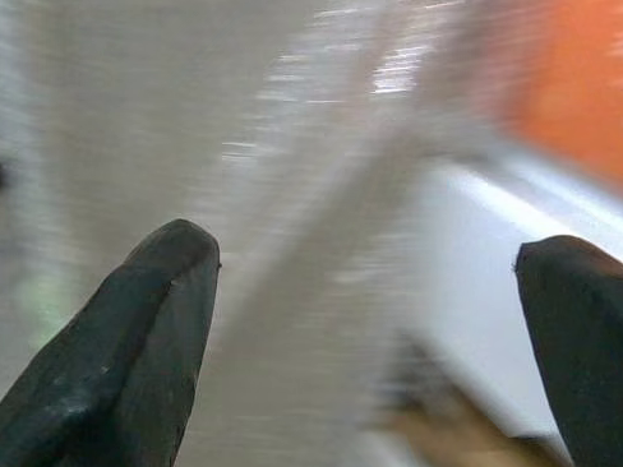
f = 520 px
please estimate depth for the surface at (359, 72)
24.4 cm
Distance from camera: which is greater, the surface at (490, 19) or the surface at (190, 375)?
The surface at (490, 19)
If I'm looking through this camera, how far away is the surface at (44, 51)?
19.6 cm
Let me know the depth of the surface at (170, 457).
7.7 cm
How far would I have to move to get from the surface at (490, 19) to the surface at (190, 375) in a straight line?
24.0 cm
